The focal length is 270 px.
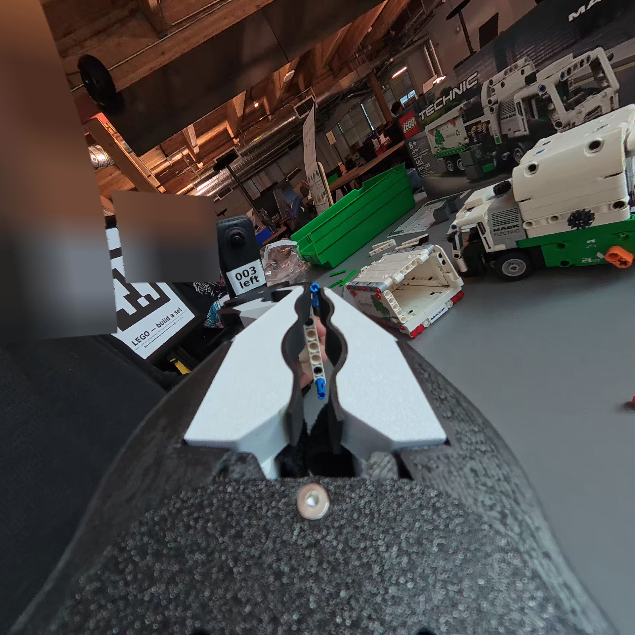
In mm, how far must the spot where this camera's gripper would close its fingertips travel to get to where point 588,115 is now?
469

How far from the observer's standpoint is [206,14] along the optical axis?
10.334 ft

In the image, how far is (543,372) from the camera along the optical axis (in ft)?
0.565

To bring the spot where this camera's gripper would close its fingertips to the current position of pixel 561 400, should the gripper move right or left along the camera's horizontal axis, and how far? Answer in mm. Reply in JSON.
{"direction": "right", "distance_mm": 142}

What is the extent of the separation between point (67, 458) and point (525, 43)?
65.0 cm

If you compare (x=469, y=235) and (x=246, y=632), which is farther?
(x=469, y=235)

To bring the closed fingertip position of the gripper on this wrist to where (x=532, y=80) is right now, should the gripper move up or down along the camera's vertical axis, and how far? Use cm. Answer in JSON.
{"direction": "up", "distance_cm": 30.7}

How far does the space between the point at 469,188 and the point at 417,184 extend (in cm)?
26.2

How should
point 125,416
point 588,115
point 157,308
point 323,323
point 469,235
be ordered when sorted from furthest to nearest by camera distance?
1. point 157,308
2. point 588,115
3. point 469,235
4. point 125,416
5. point 323,323

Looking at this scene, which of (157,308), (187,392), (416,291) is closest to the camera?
(187,392)

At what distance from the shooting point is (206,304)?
1053mm

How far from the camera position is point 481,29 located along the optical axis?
12.238 ft

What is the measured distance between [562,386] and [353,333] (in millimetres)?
150

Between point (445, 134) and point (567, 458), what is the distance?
0.559 meters

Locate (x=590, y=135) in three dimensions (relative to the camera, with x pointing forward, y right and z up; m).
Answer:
(0.173, 0.178, 0.119)

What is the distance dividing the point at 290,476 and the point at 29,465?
16.1cm

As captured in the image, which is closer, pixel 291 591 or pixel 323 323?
pixel 291 591

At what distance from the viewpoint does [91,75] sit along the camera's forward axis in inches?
108.13

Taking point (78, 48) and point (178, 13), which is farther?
point (178, 13)

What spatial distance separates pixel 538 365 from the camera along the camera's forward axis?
0.178 m

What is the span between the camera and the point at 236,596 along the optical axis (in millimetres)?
39

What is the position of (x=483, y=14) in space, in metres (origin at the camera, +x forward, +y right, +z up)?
(4.443, 2.771, 5.060)

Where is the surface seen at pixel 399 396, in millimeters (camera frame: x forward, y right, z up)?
(75, 23, -22)

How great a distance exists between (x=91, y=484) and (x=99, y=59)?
15.327 ft

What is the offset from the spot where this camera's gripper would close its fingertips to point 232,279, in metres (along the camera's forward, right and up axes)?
(0.136, -0.091, 0.026)

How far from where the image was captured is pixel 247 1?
3.249m

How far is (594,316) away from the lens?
18.2 cm
